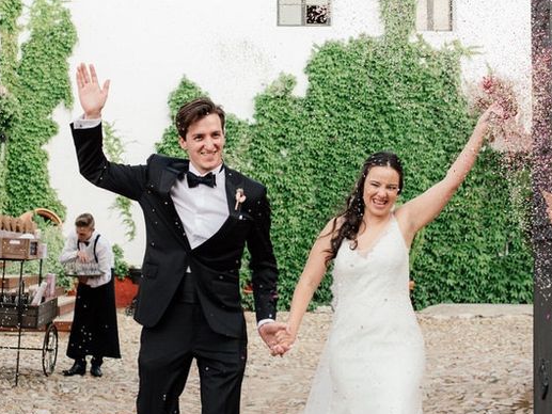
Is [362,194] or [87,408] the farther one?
[87,408]

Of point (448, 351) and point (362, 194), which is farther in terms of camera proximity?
point (448, 351)

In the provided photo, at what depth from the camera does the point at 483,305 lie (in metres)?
17.0

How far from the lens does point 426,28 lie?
1797 centimetres

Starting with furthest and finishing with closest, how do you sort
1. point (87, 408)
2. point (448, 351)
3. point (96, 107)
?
point (448, 351) → point (87, 408) → point (96, 107)

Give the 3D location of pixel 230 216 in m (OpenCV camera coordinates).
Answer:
(-0.20, 0.04, 4.57)

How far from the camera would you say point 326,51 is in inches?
696

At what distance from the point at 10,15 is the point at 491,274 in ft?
29.8

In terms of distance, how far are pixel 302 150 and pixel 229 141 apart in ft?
4.02

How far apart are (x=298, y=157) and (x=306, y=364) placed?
20.1 ft

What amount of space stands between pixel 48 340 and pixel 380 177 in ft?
20.9

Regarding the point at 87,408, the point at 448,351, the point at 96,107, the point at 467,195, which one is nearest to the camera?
the point at 96,107

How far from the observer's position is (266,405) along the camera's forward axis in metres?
9.14

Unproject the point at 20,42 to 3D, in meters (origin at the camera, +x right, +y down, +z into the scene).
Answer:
(-4.31, -2.79, 17.67)

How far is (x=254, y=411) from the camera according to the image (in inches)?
350

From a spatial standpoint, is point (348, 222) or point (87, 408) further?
point (87, 408)

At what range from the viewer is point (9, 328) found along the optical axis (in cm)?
994

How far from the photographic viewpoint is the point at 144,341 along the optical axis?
4591 millimetres

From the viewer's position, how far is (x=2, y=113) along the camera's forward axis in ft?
55.5

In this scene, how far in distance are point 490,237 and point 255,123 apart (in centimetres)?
425

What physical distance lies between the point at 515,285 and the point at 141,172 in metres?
13.7

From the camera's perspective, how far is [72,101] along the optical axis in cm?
1771

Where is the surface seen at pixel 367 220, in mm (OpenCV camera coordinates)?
(440, 64, 5135)
